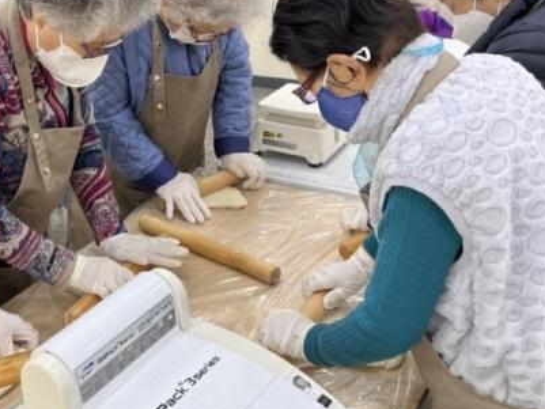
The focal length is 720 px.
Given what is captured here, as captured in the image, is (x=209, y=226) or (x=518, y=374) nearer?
(x=518, y=374)

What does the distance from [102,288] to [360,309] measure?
57cm

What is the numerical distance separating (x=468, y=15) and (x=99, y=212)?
0.98m

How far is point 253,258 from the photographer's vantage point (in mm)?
1498

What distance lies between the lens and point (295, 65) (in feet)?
3.48

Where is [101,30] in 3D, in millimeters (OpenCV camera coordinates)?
(-311, -317, 1261)

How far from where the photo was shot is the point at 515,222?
94 cm

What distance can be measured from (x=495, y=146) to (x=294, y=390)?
1.34 feet

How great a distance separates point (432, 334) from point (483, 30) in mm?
972

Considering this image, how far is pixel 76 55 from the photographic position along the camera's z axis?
1329 mm

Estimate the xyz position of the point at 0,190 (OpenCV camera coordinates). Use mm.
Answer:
(-568, -27, 1442)

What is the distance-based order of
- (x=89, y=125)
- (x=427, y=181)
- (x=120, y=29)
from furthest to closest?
(x=89, y=125) > (x=120, y=29) > (x=427, y=181)

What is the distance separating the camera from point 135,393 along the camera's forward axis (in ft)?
3.01

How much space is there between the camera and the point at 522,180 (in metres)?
0.93

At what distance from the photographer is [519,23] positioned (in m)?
1.45

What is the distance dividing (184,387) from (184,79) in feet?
3.65

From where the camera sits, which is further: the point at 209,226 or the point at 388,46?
the point at 209,226

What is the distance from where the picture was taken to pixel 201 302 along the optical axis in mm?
1430

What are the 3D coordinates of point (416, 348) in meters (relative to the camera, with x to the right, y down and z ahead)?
(0.21, 0.21, 1.11)

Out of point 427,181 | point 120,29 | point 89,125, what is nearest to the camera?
point 427,181

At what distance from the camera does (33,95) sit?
1362 mm

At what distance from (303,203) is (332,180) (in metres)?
0.26

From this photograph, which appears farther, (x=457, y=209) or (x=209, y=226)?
(x=209, y=226)
